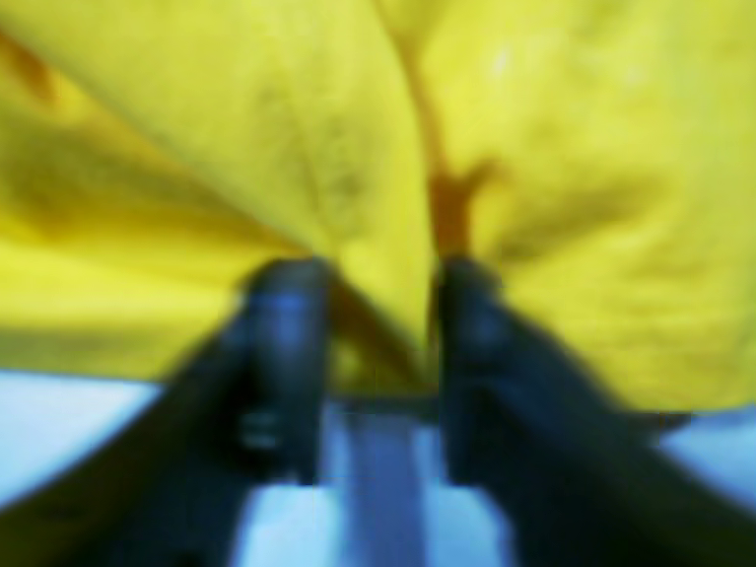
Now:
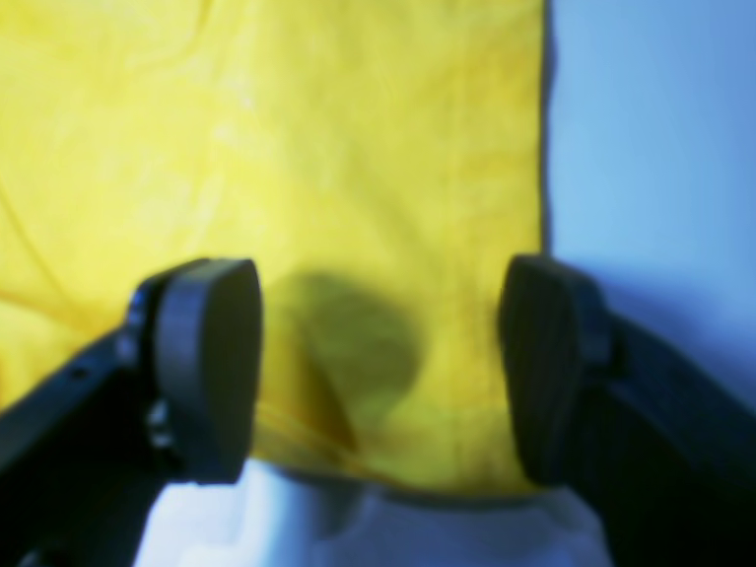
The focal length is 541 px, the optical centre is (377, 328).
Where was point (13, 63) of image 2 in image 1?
out of view
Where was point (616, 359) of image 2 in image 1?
on the gripper
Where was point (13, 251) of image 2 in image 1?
out of view
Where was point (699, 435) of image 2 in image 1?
on the gripper
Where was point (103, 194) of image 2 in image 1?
out of view
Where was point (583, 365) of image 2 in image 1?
on the gripper
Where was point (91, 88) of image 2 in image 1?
out of view
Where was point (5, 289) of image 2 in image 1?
out of view
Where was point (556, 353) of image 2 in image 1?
on the gripper
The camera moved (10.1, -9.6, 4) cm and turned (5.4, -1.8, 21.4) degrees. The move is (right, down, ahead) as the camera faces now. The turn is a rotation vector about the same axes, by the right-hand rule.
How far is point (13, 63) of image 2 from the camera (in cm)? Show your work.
In image 1: out of view, so can't triangulate
Depth ≈ 14.7 cm
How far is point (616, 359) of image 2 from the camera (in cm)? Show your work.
In image 1: it moves with the camera, so can't triangulate
Depth ≈ 8.0 cm
